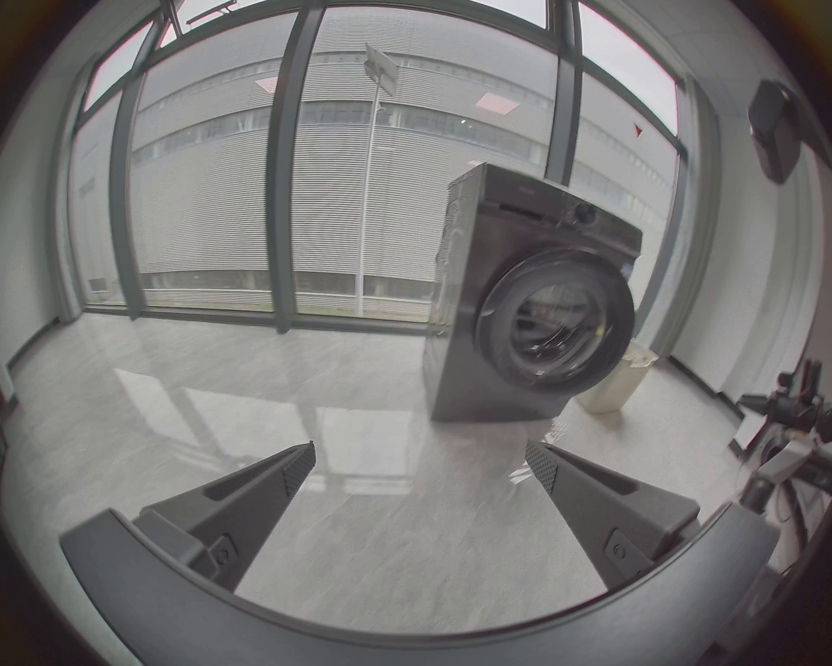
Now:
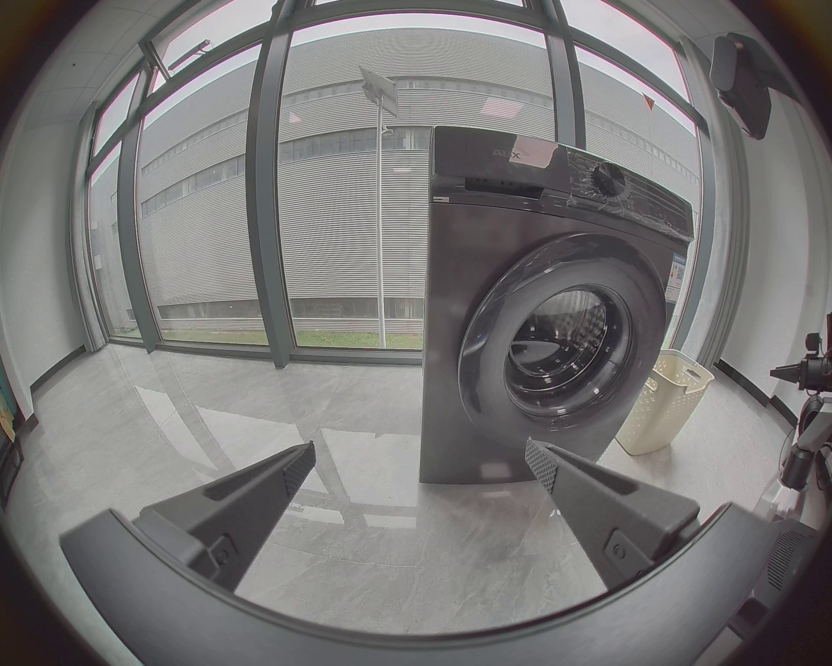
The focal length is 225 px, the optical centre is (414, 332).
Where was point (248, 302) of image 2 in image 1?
[250, 269]
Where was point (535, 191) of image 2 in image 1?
[539, 216]
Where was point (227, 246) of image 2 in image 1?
[233, 212]
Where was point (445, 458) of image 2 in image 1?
[452, 400]
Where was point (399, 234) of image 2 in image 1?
[406, 218]
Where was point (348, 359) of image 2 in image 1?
[348, 327]
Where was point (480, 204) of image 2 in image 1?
[506, 221]
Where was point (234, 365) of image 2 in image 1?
[232, 331]
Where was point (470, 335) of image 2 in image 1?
[487, 303]
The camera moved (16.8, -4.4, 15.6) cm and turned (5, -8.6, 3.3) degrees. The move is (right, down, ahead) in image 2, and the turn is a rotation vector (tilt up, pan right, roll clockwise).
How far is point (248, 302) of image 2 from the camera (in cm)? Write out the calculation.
Same point in image 1: (250, 269)
Lens distortion: too large to triangulate
Depth by eye ≈ 114.9 cm
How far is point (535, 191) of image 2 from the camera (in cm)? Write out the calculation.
Same point in image 1: (539, 216)
Lens distortion: too large to triangulate
Depth by eye ≈ 27.3 cm
